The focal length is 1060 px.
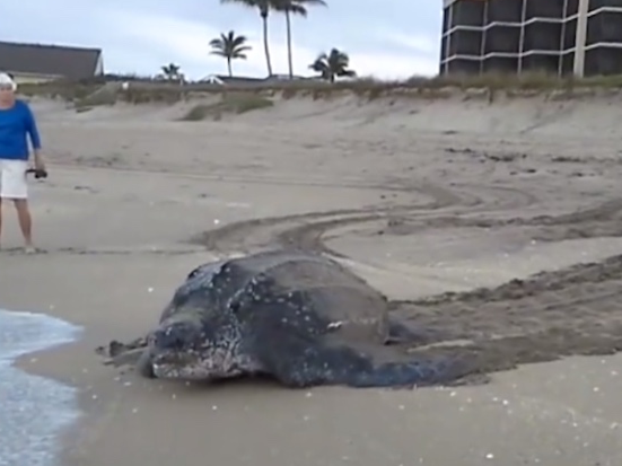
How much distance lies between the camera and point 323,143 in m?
16.3

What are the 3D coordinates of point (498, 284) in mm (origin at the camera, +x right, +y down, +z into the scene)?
(1014, 281, 5712)

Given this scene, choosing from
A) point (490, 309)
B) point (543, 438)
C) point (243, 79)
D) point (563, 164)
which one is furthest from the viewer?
point (243, 79)

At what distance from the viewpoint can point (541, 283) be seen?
5.62m

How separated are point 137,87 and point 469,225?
25970 mm

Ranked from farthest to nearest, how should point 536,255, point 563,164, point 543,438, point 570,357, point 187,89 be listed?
point 187,89 → point 563,164 → point 536,255 → point 570,357 → point 543,438

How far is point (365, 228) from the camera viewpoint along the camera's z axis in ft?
27.6

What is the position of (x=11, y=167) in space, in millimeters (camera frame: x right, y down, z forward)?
(-2152, -471, 7786)

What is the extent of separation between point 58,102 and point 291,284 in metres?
31.3

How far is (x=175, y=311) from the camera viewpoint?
4.27 metres

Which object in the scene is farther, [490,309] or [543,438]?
[490,309]

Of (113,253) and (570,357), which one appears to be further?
(113,253)

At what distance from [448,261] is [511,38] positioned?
4563cm

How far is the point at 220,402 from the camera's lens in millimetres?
3808

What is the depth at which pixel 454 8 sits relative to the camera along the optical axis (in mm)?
53253

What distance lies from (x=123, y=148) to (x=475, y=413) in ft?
46.7

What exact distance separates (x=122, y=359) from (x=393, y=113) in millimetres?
18143

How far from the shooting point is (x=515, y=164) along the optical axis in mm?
12819

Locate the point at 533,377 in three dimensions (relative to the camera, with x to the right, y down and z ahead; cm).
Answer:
(79, 52, 376)

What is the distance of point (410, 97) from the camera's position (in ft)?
74.2

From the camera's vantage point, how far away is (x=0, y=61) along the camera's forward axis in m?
64.6

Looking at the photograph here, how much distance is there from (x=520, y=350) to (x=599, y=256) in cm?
258

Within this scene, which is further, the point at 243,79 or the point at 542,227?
the point at 243,79
